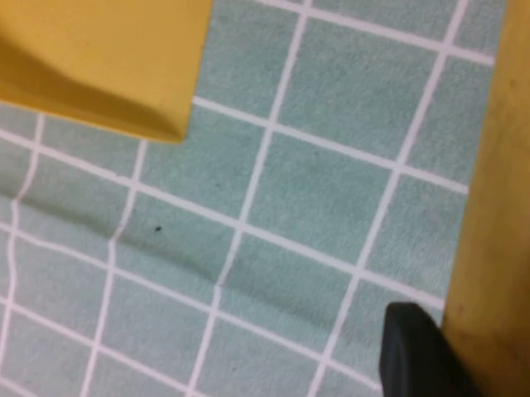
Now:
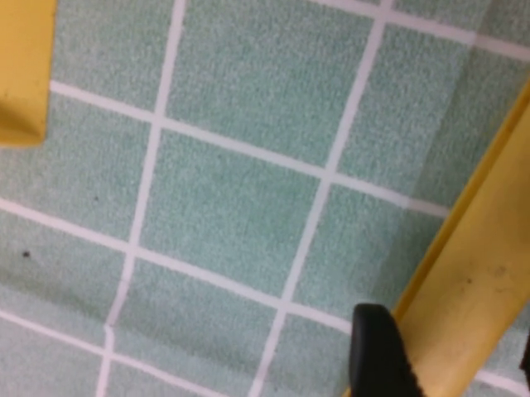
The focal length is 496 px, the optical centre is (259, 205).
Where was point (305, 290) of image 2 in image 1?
[376, 260]
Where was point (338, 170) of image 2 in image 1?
[406, 163]
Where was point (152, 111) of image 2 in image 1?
[267, 118]
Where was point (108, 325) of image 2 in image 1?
[217, 285]
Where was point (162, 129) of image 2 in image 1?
[273, 132]
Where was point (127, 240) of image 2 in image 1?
[237, 218]
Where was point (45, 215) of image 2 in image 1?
[177, 197]
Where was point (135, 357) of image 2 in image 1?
[235, 314]
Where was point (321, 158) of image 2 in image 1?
[394, 154]
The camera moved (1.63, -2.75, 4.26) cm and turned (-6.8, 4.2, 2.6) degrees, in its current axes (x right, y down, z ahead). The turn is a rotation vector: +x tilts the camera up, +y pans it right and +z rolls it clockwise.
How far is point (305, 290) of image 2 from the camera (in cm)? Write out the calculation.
Match in image 1: (376, 260)
Lens distortion: small
Without the rotation = (376, 260) rotated by (6.8, -4.2, -2.6) degrees = (339, 196)
Shift in y = 196 − 290 = -94 px
Pixels from centre = 196 − 205 = -9 px
Depth = (focal length × move down − pixels from centre × move ahead) / shift = (496 × (-2.75) − (-9) × 4.26) / (-94) = (-1364 − (-38.34)) / (-94) = -1325.66 / (-94) = 14.1 cm
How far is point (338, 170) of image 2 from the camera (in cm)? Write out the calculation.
Match in image 1: (406, 163)
Lens distortion: small
Without the rotation = (406, 163) rotated by (6.8, -4.2, -2.6) degrees = (366, 98)
Shift in y = 98 − 170 = -72 px
Pixels from centre = 98 − 205 = -107 px
Depth = (focal length × move down − pixels from centre × move ahead) / shift = (496 × (-2.75) − (-107) × 4.26) / (-72) = (-1364 − (-455.82)) / (-72) = -908.18 / (-72) = 12.6 cm
